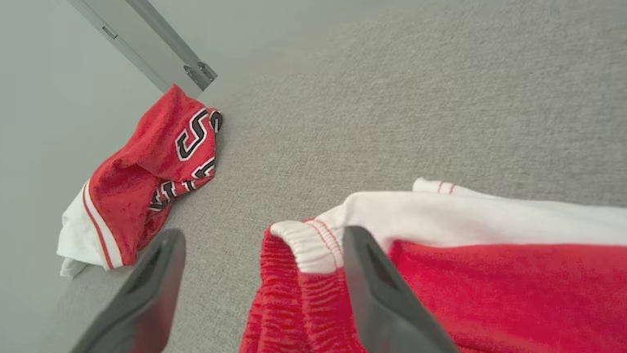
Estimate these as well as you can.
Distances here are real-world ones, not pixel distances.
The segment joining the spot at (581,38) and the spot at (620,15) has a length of 19 mm.
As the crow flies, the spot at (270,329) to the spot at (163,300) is 57 mm.
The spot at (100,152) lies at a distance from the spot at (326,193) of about 823 mm.
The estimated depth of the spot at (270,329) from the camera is 130 mm.
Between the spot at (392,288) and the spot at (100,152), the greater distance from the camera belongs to the spot at (100,152).
